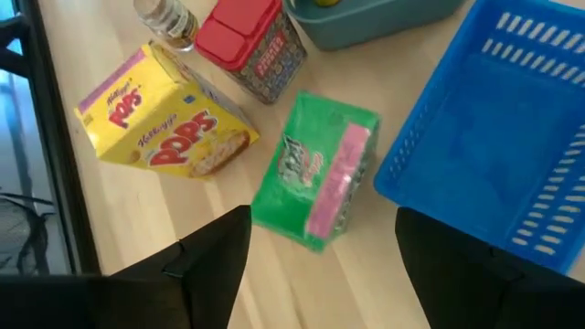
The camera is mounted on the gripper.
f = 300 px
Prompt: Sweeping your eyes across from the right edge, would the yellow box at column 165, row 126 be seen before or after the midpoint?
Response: After.

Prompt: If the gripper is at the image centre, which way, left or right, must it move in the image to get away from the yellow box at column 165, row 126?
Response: Right.

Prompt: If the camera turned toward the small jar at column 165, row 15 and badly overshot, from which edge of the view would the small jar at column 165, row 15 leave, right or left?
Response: Right.

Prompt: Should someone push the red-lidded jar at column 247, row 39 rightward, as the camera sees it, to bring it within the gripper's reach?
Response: Yes.

